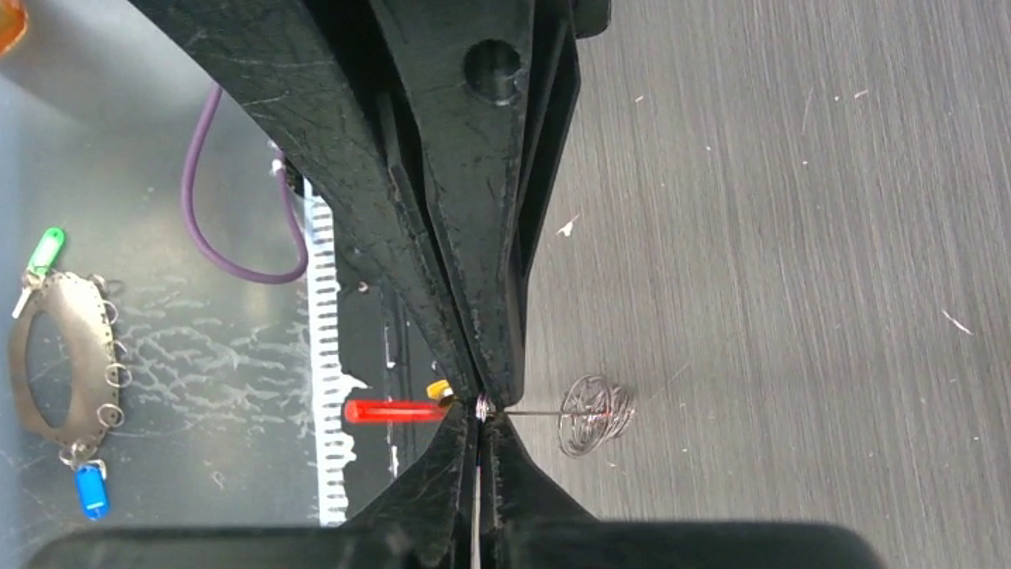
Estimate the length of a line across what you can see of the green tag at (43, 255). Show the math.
Physical size: about 4.9 cm
Endpoints: (34, 273), (59, 229)
Size in pixels = sqrt((59 - 34)^2 + (273 - 229)^2) = 51 px
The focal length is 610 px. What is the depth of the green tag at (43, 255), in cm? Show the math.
Depth = focal length * physical size / size in pixels = 610 * 4.9 / 51 = 58.6 cm
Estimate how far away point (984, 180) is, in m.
0.443
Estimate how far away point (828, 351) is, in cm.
45.2
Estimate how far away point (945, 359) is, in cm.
43.7
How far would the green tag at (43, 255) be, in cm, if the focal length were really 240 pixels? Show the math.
Depth = focal length * physical size / size in pixels = 240 * 4.9 / 51 = 23.1 cm
